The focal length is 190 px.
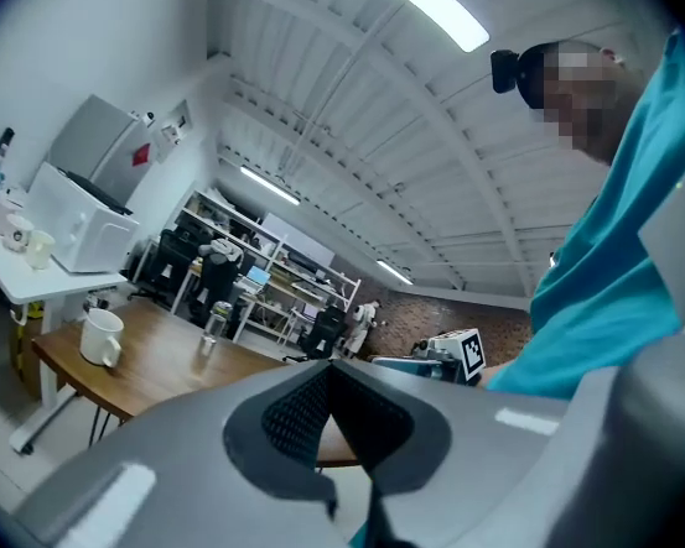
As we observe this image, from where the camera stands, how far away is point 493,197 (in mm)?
1555

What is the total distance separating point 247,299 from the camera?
1881 millimetres

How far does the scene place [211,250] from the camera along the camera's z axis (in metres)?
1.288

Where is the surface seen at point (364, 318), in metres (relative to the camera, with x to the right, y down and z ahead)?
(0.413, 0.815, 3.368)

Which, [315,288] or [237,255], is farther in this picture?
[315,288]

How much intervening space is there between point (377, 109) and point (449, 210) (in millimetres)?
1468

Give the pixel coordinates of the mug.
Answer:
[99, 337]

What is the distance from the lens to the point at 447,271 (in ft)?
10.228

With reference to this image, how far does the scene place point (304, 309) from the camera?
2.601 metres

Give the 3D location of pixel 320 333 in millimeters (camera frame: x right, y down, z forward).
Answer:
(-251, 688, 2083)

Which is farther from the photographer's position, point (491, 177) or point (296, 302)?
point (296, 302)

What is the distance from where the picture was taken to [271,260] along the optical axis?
8.039 ft

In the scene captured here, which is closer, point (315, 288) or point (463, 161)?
point (463, 161)

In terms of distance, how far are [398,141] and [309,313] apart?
2372 mm

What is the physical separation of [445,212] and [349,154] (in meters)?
1.391

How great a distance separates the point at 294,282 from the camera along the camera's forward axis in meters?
2.684

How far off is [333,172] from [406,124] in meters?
1.004

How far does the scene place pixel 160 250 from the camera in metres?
1.231
